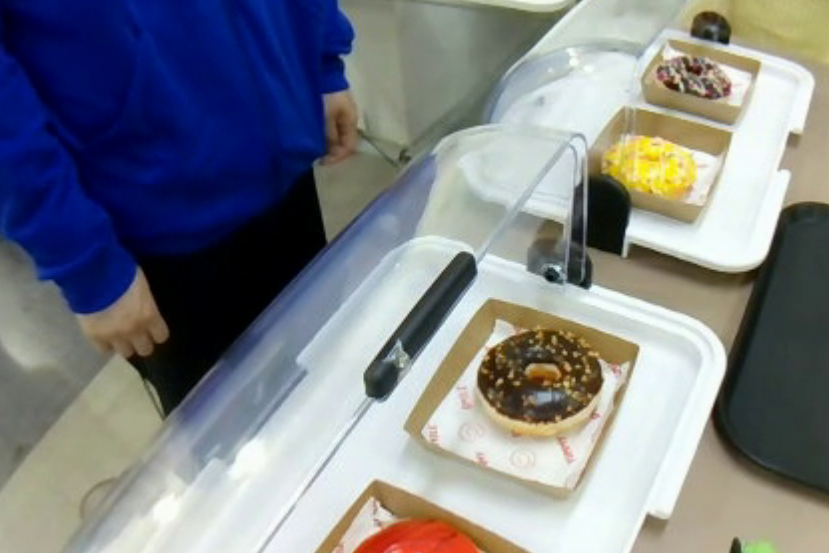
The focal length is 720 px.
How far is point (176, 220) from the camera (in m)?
0.73
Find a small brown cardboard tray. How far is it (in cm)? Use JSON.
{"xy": [404, 504], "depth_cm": 46.8}
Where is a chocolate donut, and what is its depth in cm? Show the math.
Location: (542, 374)
Edge pixels: (478, 382), (602, 382)
Size in pixels = 602 - 478 = 124 px
Actual size ≈ 9.1 cm
Distance from the camera = focal length × actual size / size in pixels = 720 × 9.1 / 124 = 52.8 cm
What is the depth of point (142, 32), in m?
0.57
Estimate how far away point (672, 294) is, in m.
0.62
